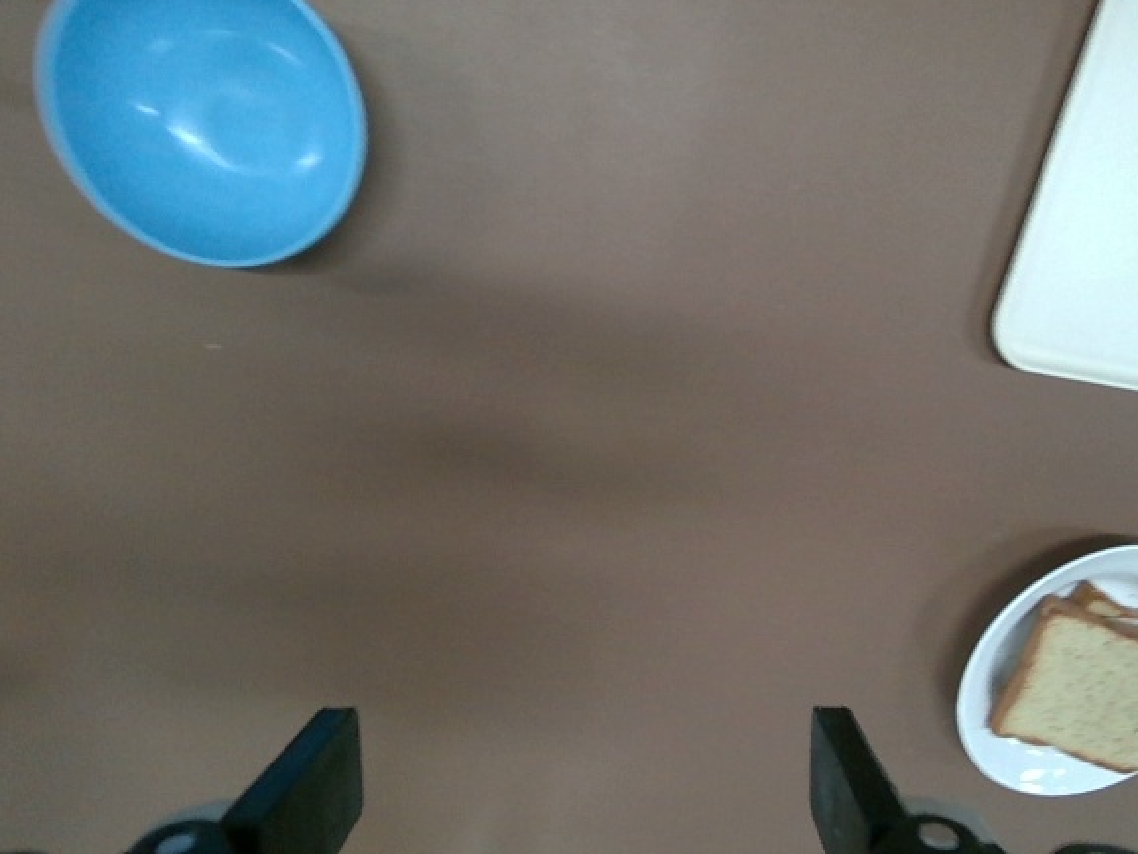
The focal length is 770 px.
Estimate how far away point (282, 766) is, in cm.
12.6
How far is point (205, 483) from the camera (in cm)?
45.2
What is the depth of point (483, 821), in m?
0.57
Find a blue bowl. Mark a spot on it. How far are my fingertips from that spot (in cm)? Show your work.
Where the fingertips would meet: pixel (588, 724), depth: about 16.4 cm
Blue bowl: pixel (199, 97), depth: about 37.1 cm
Ahead = object depth - fingertip depth = 37.1 - 16.4 = 20.7 cm
Right of the fingertips: about -20.4 cm
Down from the fingertips: about -22.9 cm
Total distance = sqrt(ahead^2 + right^2 + down^2) = sqrt(20.7^2 + (-20.4)^2 + (-22.9)^2) = 37.0 cm
